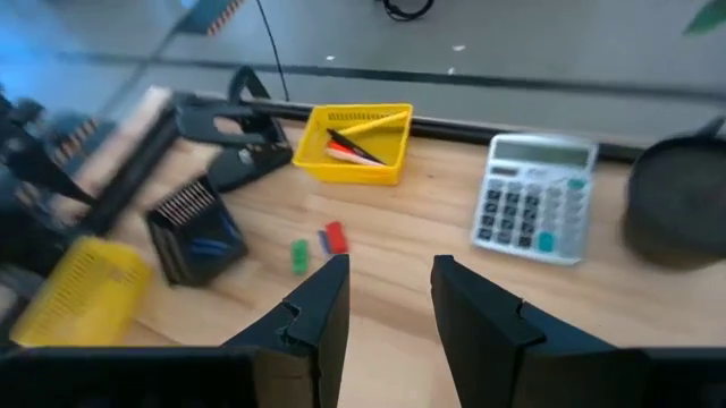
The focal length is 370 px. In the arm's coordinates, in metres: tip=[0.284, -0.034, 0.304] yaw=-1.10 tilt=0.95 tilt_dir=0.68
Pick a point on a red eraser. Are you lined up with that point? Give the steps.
Red eraser: pixel (334, 228)
Spot straight below the gripper: (461, 385)
Error right in the image ≈ -0.141 m
Error up in the image ≈ 0.199 m
Image right, in the arm's axes = (cos(yaw), sin(yaw)) = (cos(-1.10), sin(-1.10)) = (0.454, -0.891)
Image up, in the arm's axes = (-sin(yaw), cos(yaw)) = (0.891, 0.454)
Move = error right × image right + error up × image up = -0.141 × (0.454, -0.891) + 0.199 × (0.891, 0.454) = (0.113, 0.216) m
Target = tip + move = (0.284, -0.034) + (0.113, 0.216) = (0.397, 0.182) m
Distance to move = √(0.113² + 0.216²) = 0.244 m
Lined up (within 0.02 m)? 0.244 ≥ 0.02, so no
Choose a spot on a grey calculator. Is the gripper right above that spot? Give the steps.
Grey calculator: pixel (533, 207)
Spot straight below the gripper: (461, 385)
Error right in the image ≈ 0.110 m
Error up in the image ≈ 0.182 m
Image right, in the arm's axes = (cos(yaw), sin(yaw)) = (cos(-1.10), sin(-1.10)) = (0.454, -0.891)
Image up, in the arm's axes = (-sin(yaw), cos(yaw)) = (0.891, 0.454)
Move = error right × image right + error up × image up = 0.110 × (0.454, -0.891) + 0.182 × (0.891, 0.454) = (0.212, -0.015) m
Target = tip + move = (0.284, -0.034) + (0.212, -0.015) = (0.496, -0.049) m
Distance to move = √(0.212² + (-0.015)²) = 0.213 m
Lined up (within 0.02 m)? 0.213 ≥ 0.02, so no
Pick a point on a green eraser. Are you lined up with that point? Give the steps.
Green eraser: pixel (298, 248)
Spot straight below the gripper: (461, 385)
Error right in the image ≈ -0.191 m
Error up in the image ≈ 0.174 m
Image right, in the arm's axes = (cos(yaw), sin(yaw)) = (cos(-1.10), sin(-1.10)) = (0.454, -0.891)
Image up, in the arm's axes = (-sin(yaw), cos(yaw)) = (0.891, 0.454)
Move = error right × image right + error up × image up = -0.191 × (0.454, -0.891) + 0.174 × (0.891, 0.454) = (0.068, 0.249) m
Target = tip + move = (0.284, -0.034) + (0.068, 0.249) = (0.352, 0.215) m
Distance to move = √(0.068² + 0.249²) = 0.258 m
Lined up (within 0.02 m)? 0.258 ≥ 0.02, so no
